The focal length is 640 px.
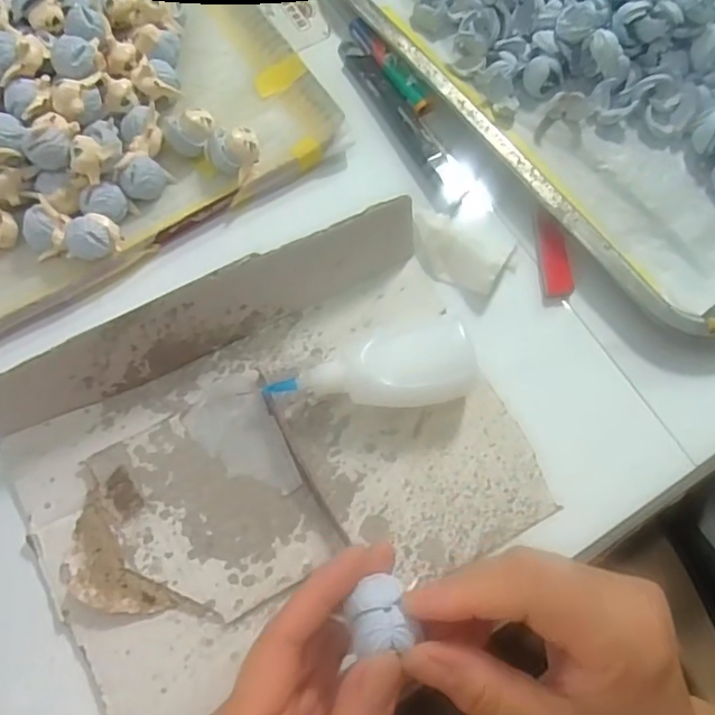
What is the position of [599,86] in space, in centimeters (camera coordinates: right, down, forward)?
(14.7, -16.4, 38.9)

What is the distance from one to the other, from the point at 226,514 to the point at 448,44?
1.035 ft

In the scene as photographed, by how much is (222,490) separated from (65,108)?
22.0 centimetres

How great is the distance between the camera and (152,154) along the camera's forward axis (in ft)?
1.188

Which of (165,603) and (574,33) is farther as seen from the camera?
(574,33)

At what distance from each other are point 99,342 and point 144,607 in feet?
0.406

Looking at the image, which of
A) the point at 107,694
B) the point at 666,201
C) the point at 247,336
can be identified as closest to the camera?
the point at 107,694

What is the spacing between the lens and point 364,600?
0.777 ft

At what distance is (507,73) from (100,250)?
0.863ft

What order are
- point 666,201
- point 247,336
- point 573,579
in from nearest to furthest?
point 573,579, point 247,336, point 666,201

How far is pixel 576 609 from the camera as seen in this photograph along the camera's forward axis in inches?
8.44

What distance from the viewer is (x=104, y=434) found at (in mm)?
321

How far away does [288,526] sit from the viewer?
0.310m

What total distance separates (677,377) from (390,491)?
0.563ft

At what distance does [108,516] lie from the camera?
0.306m

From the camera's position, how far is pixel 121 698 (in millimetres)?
284

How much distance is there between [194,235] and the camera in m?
0.365

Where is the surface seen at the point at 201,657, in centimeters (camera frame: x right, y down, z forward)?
(-7.1, 13.6, 29.1)

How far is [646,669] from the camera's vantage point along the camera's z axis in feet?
0.674

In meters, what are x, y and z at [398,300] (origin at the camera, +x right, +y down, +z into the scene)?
(0.023, -0.031, 0.354)

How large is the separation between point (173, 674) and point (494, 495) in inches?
6.76

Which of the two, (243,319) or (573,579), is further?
(243,319)

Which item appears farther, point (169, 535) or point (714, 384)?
point (714, 384)
